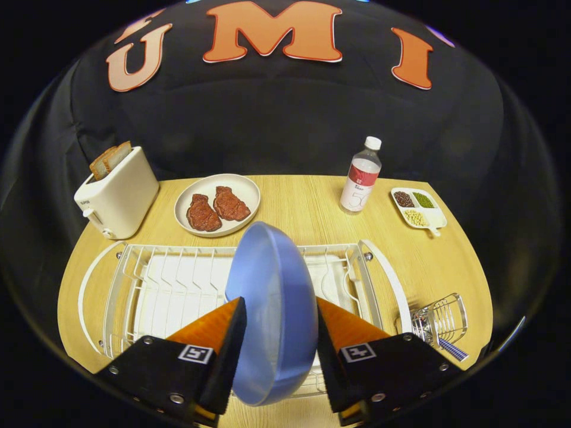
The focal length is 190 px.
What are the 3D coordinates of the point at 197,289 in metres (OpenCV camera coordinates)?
(-0.140, 0.137, 0.266)

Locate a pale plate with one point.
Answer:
(207, 188)

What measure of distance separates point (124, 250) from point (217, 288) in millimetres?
172

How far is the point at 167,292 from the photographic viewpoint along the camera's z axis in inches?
9.97

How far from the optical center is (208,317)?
0.336ft

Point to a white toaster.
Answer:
[118,194]

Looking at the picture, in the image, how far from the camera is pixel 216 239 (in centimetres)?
35.0

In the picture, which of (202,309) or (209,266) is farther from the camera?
(209,266)

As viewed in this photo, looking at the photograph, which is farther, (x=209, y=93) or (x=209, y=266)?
(x=209, y=93)

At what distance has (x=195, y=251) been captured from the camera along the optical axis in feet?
0.866

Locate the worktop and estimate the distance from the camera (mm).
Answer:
(306, 203), 444 mm

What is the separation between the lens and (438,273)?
0.296m

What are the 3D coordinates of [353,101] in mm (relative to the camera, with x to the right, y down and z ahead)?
(184, -342, 412)

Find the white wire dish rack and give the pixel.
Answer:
[175,279]

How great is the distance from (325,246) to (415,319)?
0.628 ft

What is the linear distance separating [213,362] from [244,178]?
43.9 centimetres

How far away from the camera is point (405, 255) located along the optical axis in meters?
0.337

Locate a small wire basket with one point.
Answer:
(440, 321)

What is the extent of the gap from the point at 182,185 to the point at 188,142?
15.9 cm

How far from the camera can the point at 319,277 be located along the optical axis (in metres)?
0.295

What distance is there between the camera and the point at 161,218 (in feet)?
1.248

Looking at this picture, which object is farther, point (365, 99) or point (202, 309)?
point (365, 99)

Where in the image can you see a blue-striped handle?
(452,349)
